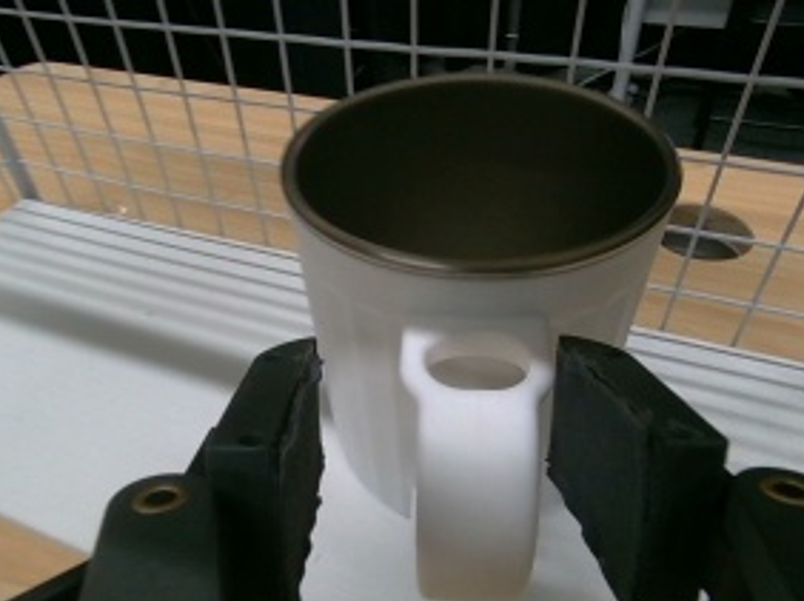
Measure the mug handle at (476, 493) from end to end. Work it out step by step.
True size ≈ 4.7 cm
Endpoints: (476, 323), (476, 599)
Size in the image = 599 - 323 = 276 px
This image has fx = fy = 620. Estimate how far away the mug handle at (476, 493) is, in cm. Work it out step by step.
Distance = focal length * true size / size in the image = 620 * 4.7 / 276 = 10.6 cm
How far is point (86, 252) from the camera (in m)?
0.298
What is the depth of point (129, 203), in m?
0.349
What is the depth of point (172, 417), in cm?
22.2
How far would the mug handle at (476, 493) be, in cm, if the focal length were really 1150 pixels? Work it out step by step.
Distance = focal length * true size / size in the image = 1150 * 4.7 / 276 = 19.6 cm
